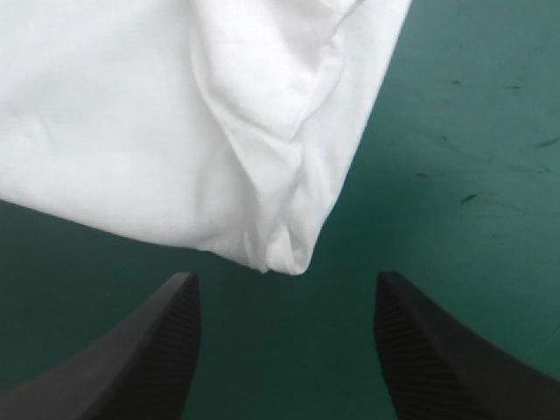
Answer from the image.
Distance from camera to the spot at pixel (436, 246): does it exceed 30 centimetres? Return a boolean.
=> False
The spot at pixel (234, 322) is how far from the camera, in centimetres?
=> 18.3 centimetres.
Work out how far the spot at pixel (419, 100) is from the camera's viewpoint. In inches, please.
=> 6.1 inches.
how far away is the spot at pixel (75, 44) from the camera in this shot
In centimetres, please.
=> 16.1 centimetres.
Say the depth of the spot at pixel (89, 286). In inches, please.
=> 7.4 inches.
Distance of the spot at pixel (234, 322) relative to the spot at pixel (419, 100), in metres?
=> 0.115 metres.
